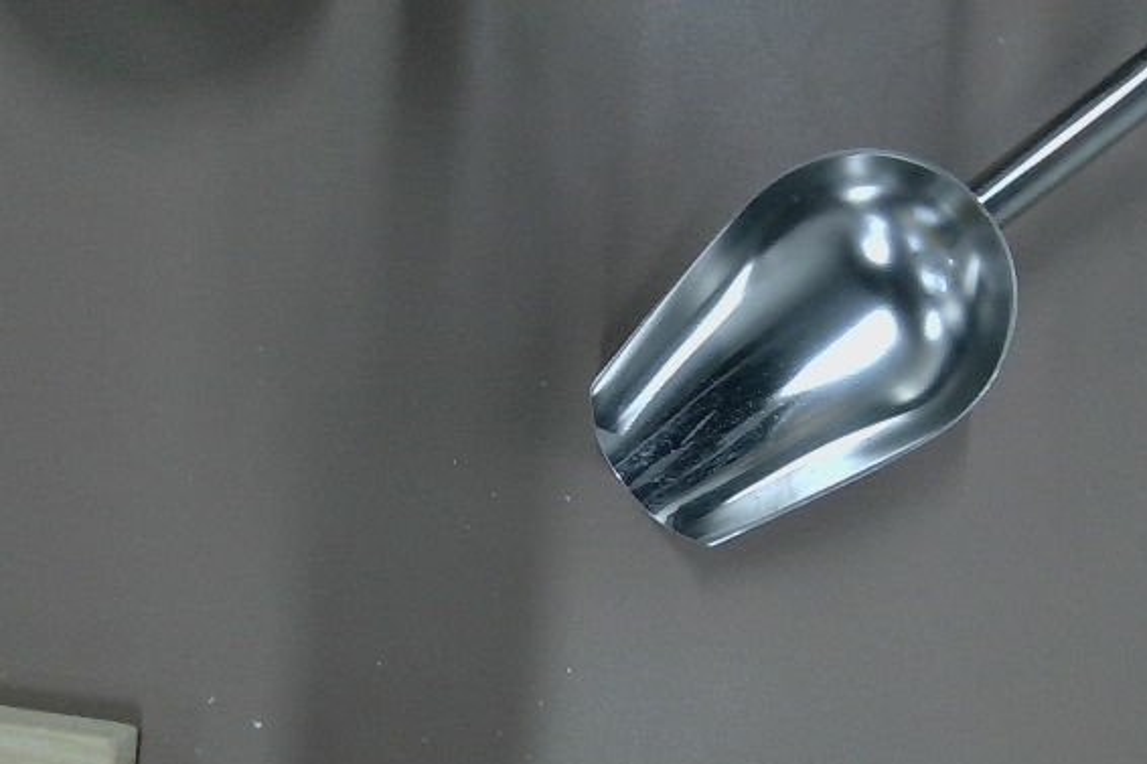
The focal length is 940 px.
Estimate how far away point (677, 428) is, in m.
0.33
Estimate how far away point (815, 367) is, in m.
0.32
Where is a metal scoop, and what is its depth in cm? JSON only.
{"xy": [811, 345], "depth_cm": 31.7}
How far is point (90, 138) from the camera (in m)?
0.35
